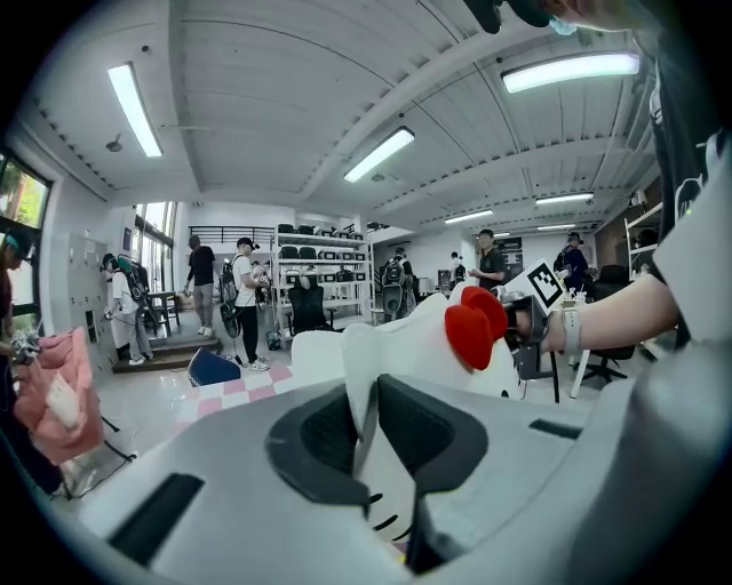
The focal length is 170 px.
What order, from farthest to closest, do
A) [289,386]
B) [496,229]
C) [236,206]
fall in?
[236,206] > [496,229] > [289,386]

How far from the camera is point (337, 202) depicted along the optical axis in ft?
12.793

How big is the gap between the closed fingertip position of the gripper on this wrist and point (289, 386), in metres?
0.460

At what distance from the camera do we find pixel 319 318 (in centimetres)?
247.5

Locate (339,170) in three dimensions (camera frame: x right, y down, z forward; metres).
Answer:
(-0.512, -2.109, 2.643)

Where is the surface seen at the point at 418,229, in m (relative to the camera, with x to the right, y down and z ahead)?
(1.630, -2.052, 5.395)

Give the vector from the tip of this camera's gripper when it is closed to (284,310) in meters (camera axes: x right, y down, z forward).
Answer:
(-1.396, 0.261, 2.568)

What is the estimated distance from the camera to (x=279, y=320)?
2.593 metres

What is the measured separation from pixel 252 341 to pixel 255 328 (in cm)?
17.6

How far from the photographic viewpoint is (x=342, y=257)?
3.489 metres

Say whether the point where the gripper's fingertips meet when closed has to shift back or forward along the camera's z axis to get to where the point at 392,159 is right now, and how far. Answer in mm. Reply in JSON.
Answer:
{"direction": "forward", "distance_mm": 2257}

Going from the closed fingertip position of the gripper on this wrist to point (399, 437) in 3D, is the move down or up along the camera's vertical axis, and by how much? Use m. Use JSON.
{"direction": "down", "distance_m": 0.021}

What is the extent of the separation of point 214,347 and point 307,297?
1.813 m

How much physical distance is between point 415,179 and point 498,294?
357.4 cm

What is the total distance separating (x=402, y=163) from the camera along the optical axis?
2.492 metres

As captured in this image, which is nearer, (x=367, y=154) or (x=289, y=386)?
(x=289, y=386)

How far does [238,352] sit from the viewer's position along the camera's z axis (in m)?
2.362

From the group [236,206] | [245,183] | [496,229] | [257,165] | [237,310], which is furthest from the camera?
[236,206]

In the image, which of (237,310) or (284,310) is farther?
(284,310)

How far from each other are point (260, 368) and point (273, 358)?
0.328 metres

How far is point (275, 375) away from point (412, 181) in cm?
373.1

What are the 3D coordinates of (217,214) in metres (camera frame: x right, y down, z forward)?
(-6.677, -3.428, 5.862)

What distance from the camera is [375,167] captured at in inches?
102.33

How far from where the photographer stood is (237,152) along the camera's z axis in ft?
5.535

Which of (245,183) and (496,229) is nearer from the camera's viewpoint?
(245,183)

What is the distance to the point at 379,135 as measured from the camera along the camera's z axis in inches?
71.78

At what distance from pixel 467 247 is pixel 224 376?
6.806 meters
